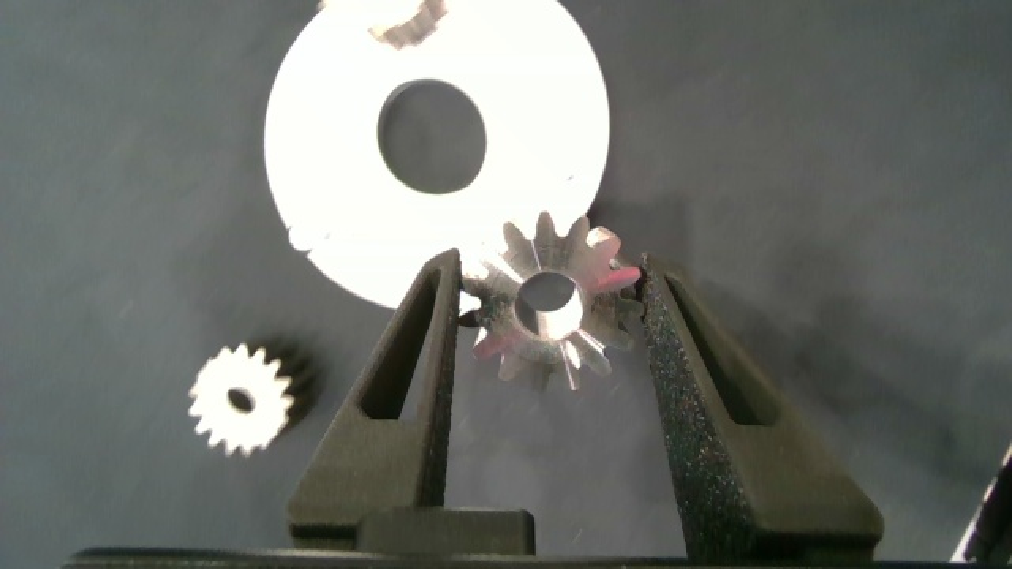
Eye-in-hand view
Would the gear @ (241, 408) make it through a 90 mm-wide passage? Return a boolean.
True

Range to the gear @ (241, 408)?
206 mm

